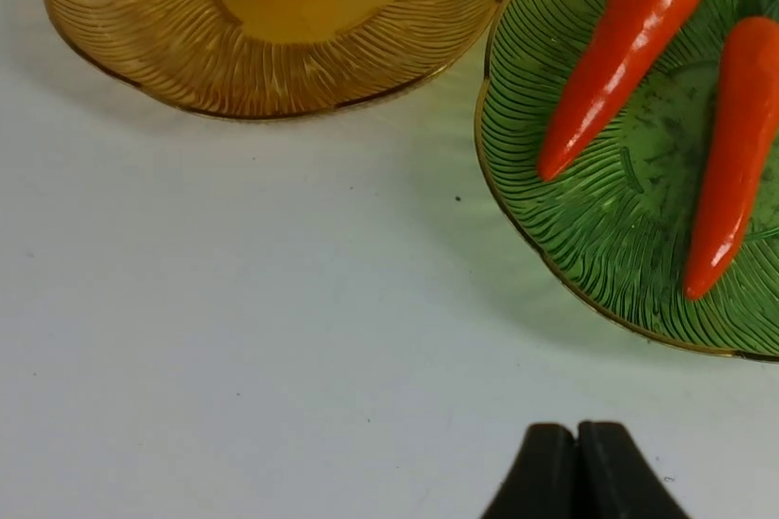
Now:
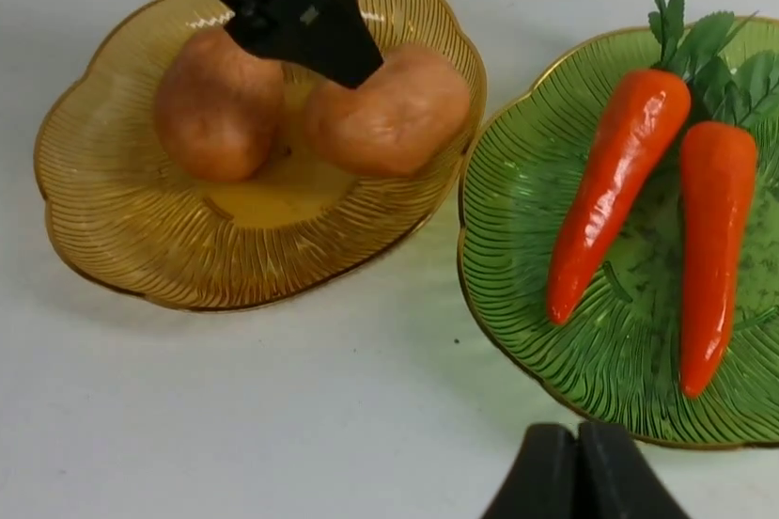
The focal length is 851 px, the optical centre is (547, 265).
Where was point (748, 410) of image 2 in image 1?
[739, 321]
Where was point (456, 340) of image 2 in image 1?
[458, 198]
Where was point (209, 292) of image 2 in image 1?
[207, 97]
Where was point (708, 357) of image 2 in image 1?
[715, 262]
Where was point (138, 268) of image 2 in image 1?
[137, 57]
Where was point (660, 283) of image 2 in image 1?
[675, 179]
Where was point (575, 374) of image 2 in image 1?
[575, 253]
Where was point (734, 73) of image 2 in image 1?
out of view
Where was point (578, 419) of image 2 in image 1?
[568, 299]
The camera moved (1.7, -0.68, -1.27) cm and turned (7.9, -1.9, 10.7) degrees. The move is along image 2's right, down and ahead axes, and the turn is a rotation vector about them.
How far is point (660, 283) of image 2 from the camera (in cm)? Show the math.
Match in image 1: (675, 179)
Lens distortion: small
With the camera's turn undone = (675, 179) rotated by (-7.9, 1.9, -10.7) degrees = (696, 271)
Parallax in x = 696 - 660 = 36 px
Pixels from centre = 696 - 547 = 149 px
Depth = (focal length * move right - pixels from centre * move ahead) / parallax = (851 * 1.7 - 149 * (-1.27)) / 36 = (1446.7 - (-189.23)) / 36 = 1635.93 / 36 = 45.4 cm
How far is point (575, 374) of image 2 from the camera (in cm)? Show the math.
Match in image 1: (575, 253)
Lens distortion: small
With the camera's turn undone = (575, 253) rotated by (-7.9, 1.9, -10.7) degrees = (612, 363)
Parallax in x = 612 - 575 = 37 px
Pixels from centre = 612 - 547 = 65 px
Depth = (focal length * move right - pixels from centre * move ahead) / parallax = (851 * 1.7 - 65 * (-1.27)) / 37 = (1446.7 - (-82.55)) / 37 = 1529.25 / 37 = 41.3 cm
